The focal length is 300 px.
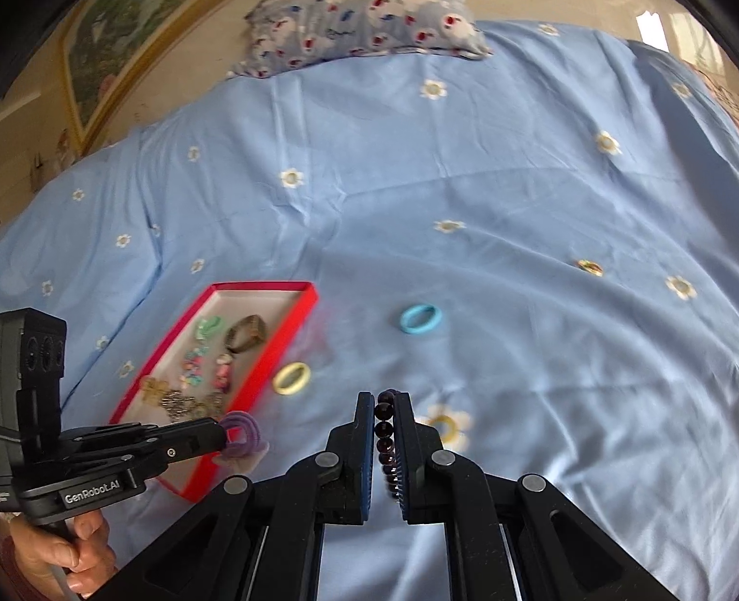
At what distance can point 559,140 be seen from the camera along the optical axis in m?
0.371

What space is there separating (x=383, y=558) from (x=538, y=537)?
0.129m

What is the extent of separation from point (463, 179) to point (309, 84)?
38.0 centimetres

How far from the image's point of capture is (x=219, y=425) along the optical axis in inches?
6.03

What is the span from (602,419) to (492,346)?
11.5cm

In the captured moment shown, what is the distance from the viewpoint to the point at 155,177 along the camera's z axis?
66.6 centimetres

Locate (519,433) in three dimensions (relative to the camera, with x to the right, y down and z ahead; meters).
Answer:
(0.103, 0.090, 0.171)

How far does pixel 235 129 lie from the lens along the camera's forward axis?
21.10 inches

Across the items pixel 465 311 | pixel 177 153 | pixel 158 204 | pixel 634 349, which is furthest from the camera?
pixel 158 204

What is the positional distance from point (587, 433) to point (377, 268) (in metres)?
0.302

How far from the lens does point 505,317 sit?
254mm

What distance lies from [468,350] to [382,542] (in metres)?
0.170

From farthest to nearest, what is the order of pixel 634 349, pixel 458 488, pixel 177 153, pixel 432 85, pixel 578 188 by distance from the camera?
pixel 177 153, pixel 432 85, pixel 578 188, pixel 634 349, pixel 458 488

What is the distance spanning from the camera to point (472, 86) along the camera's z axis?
1.370 ft

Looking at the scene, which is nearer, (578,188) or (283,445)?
(283,445)

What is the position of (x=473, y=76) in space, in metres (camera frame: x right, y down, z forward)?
(0.184, -0.418, 0.410)

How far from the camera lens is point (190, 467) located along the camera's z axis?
0.718 feet

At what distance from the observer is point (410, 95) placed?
460 millimetres

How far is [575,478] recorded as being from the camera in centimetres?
12.7

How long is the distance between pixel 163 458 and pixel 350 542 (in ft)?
0.397

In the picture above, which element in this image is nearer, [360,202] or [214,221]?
[360,202]

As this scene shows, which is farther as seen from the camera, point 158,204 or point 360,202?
point 158,204

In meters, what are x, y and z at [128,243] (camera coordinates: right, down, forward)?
(-0.728, -0.190, 0.674)
